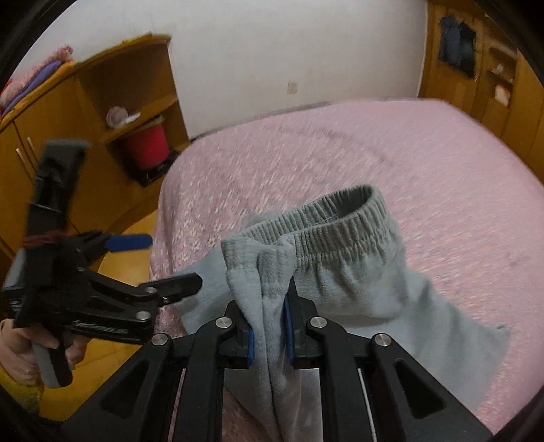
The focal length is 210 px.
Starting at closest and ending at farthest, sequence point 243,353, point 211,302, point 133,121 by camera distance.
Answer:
1. point 243,353
2. point 211,302
3. point 133,121

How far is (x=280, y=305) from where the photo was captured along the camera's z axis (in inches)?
3.54

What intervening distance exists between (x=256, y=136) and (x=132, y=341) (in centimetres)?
32.6

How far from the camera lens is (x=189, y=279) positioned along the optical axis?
5.04 inches

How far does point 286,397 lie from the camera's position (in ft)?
0.262

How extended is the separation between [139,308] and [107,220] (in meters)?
0.949

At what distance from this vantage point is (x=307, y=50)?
1065 mm

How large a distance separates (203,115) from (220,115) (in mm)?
119

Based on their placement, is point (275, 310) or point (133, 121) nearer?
point (275, 310)

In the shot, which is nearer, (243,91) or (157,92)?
(157,92)

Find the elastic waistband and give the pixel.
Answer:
(326, 218)

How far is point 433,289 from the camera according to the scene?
5.17 inches

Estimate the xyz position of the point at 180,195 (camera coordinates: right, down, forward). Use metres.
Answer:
(-0.119, -0.044, 0.251)

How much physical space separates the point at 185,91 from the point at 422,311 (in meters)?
1.300

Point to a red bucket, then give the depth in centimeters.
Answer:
(146,146), 74.2 centimeters

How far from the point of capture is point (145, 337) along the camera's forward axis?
0.285ft

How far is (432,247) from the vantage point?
0.527 ft

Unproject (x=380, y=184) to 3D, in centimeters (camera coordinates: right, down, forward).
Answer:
(13.3, -5.6, 22.9)

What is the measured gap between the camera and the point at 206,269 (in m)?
0.175
